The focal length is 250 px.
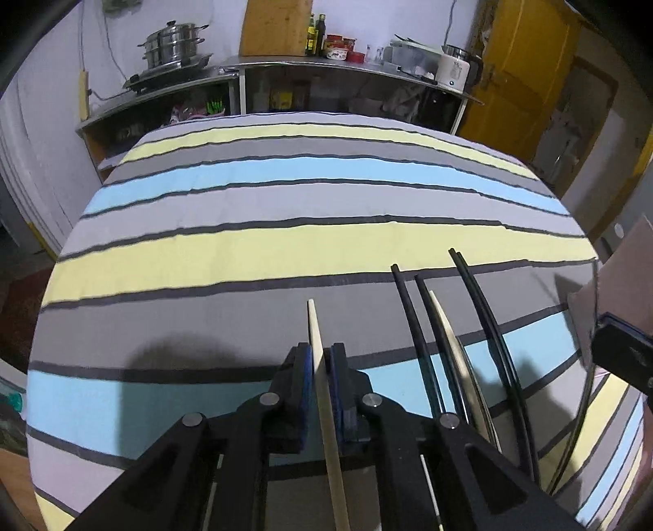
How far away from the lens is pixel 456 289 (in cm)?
15.8

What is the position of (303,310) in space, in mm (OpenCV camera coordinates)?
(-11, 14, 138)

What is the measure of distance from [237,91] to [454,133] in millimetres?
1025

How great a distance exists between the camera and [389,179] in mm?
221

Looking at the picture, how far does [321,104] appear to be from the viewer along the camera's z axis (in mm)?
1054

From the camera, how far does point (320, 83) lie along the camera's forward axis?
956mm

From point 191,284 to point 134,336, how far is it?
4.9cm

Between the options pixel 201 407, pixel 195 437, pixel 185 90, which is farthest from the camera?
pixel 185 90

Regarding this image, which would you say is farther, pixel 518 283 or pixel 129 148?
pixel 129 148

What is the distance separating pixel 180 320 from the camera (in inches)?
4.92

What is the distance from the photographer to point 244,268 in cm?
14.9

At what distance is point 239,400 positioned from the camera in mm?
108

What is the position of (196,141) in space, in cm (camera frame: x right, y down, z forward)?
(-15.5, -17.5, 24.1)

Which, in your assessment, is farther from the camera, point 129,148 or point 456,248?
point 129,148

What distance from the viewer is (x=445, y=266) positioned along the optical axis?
168mm

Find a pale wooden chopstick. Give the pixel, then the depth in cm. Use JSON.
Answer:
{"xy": [316, 326], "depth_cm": 13.2}

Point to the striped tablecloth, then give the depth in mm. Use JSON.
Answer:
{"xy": [285, 253], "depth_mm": 158}

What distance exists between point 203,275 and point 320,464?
12.5cm

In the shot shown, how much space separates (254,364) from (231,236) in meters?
0.089

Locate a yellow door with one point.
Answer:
(526, 81)
